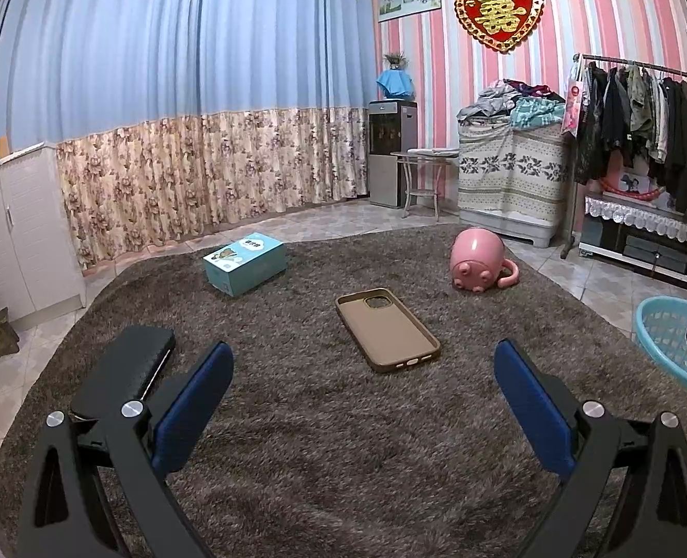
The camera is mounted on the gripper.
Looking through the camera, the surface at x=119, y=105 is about 157 centimeters away.
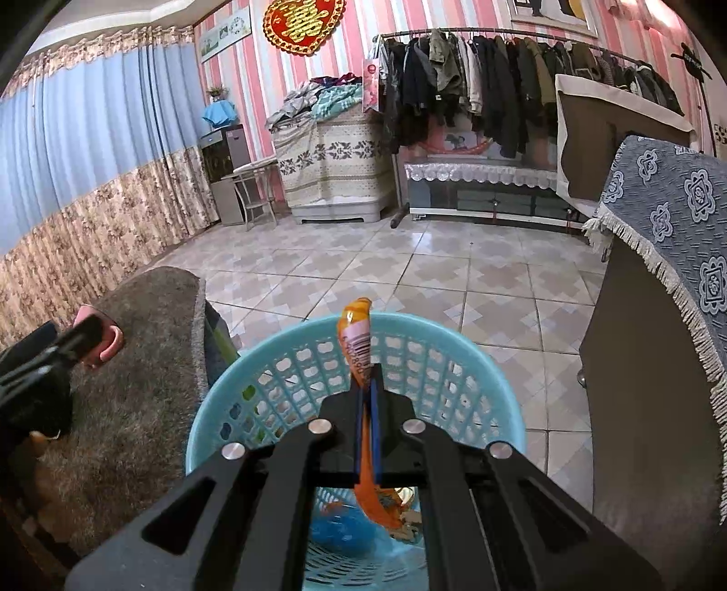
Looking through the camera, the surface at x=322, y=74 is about 177 centimeters away.
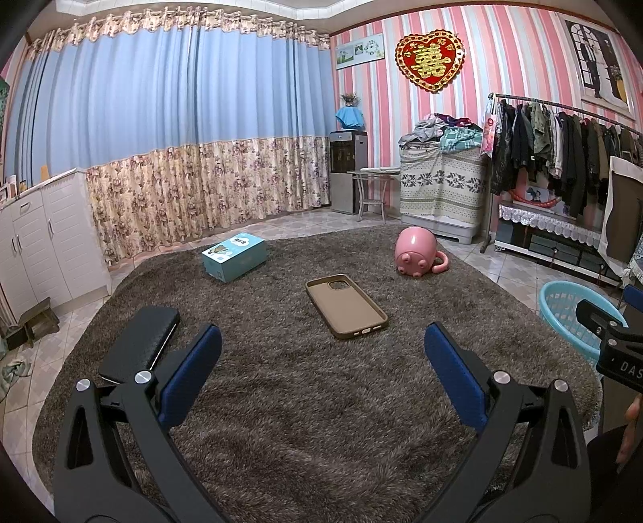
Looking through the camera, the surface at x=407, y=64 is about 208 centimeters away.
